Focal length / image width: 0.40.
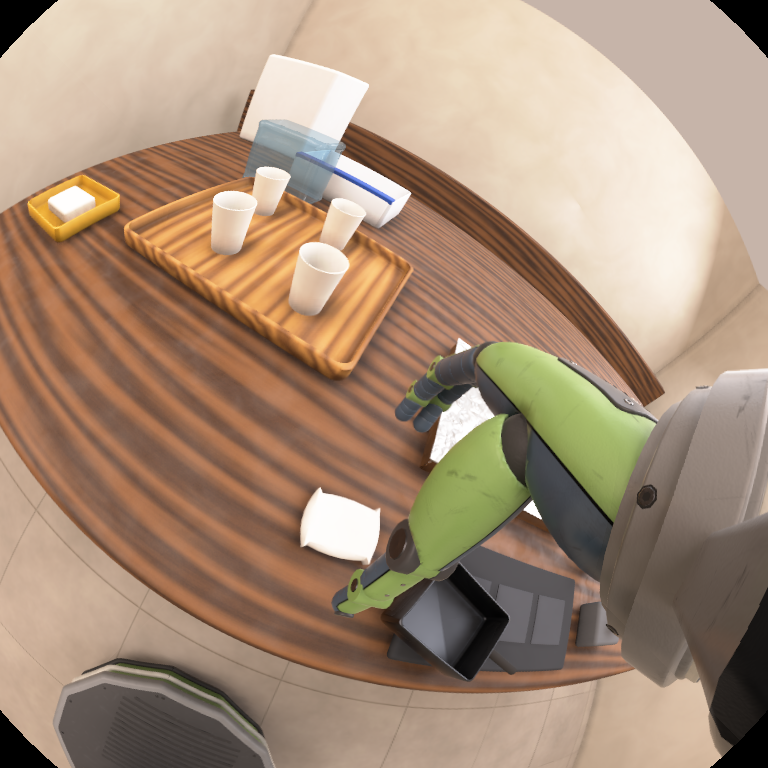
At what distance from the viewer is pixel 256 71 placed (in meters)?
1.204

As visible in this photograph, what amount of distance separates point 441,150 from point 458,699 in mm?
3026

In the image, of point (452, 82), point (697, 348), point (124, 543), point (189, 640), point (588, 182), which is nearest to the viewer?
point (124, 543)

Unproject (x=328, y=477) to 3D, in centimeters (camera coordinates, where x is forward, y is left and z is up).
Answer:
(33.9, 6.5, -10.9)

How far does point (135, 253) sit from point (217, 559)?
1.580 feet

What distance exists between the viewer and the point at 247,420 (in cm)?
32.8

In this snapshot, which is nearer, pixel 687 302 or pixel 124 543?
pixel 124 543

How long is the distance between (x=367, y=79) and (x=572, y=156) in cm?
147.9

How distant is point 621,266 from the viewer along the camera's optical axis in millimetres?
1673

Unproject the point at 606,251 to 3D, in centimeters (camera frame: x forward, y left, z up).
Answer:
(165.8, -163.0, 97.1)

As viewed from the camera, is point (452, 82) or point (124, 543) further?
point (452, 82)

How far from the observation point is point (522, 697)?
80.6 centimetres

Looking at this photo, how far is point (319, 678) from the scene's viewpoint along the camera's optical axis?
65.4 cm

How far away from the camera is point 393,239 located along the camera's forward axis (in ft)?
2.499

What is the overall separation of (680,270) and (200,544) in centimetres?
295.8

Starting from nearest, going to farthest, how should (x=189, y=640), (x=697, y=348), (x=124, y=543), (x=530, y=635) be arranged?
(x=124, y=543), (x=530, y=635), (x=189, y=640), (x=697, y=348)

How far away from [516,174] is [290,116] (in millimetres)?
1563

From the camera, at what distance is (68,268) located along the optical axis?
27.2 centimetres

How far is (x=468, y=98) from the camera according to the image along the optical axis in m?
1.288

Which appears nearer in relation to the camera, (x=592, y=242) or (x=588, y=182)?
(x=588, y=182)

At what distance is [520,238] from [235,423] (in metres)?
1.762

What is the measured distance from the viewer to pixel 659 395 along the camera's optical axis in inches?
69.37

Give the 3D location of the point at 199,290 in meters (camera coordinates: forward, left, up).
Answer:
(0.371, 0.269, 0.136)
